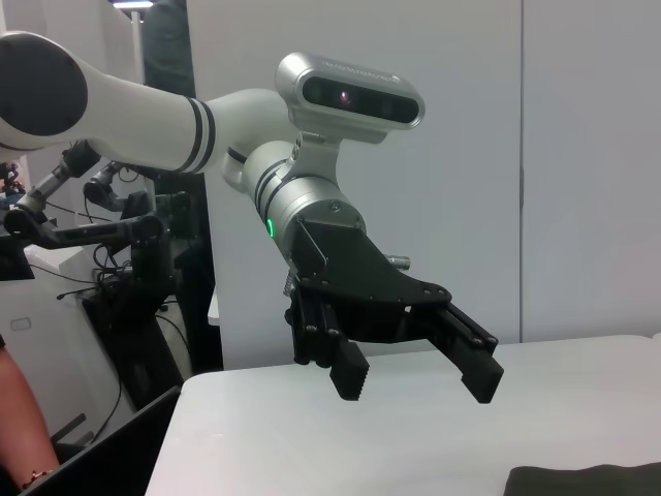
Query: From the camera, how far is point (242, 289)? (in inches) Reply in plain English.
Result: Point (242, 289) appears at a camera distance of 32.0 inches.
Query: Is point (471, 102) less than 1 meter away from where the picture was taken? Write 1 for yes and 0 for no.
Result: 1
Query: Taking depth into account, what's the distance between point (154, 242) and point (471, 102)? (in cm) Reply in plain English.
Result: In the real scene, point (154, 242) and point (471, 102) are separated by 107.7 centimeters, point to point.
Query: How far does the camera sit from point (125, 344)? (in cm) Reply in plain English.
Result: Point (125, 344) lies at roughly 181.3 centimeters from the camera.
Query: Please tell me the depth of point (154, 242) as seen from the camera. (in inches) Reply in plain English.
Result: Along the camera's viewing axis, point (154, 242) is 63.6 inches out.
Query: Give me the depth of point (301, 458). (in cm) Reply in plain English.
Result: Point (301, 458) is at a depth of 58.3 centimeters.
